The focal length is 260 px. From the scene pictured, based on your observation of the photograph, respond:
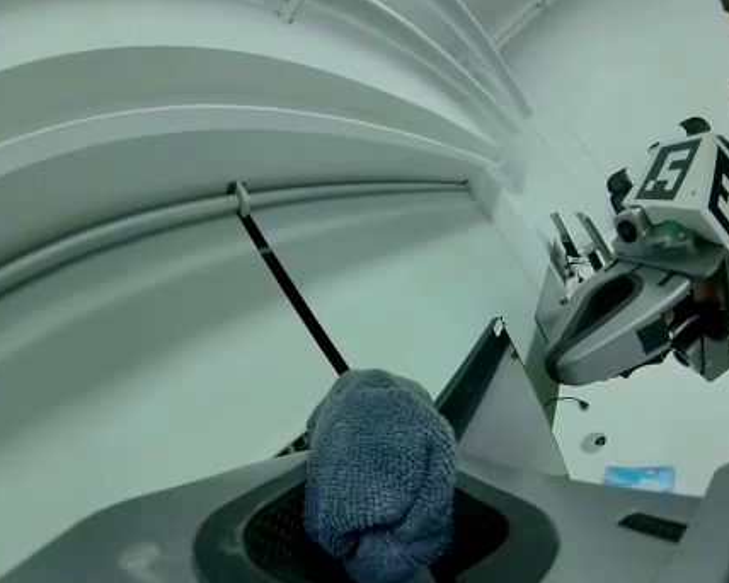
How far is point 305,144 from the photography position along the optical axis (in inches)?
25.93

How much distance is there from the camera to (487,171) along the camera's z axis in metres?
1.703

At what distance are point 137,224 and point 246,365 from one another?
1.292 feet

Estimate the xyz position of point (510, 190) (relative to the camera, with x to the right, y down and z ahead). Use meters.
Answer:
(1.178, -0.849, 1.900)

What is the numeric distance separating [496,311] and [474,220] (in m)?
0.698

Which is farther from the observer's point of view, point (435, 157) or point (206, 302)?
point (435, 157)

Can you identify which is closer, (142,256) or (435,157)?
(142,256)

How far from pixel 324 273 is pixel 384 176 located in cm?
61.7

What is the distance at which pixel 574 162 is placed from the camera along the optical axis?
1861mm

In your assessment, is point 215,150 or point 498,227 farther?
point 498,227

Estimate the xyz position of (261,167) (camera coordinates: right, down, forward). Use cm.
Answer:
(-27.1, -33.4, 63.5)

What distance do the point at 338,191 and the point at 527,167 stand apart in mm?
2256

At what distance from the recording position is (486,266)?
1.349 meters

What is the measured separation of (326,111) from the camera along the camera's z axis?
806mm

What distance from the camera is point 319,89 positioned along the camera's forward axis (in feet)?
2.352

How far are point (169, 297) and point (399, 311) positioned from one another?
0.615 metres

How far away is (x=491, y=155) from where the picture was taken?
2.101 meters

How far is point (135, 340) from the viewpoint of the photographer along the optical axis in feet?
1.245

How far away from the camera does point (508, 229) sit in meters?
1.723

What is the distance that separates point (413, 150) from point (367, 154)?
26.1 centimetres

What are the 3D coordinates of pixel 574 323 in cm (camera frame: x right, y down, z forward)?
(16.1, 2.0, 16.4)

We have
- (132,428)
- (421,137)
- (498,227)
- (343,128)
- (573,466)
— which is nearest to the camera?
(132,428)

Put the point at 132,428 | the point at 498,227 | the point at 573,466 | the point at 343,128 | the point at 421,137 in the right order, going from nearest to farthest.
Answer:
the point at 132,428
the point at 573,466
the point at 343,128
the point at 421,137
the point at 498,227
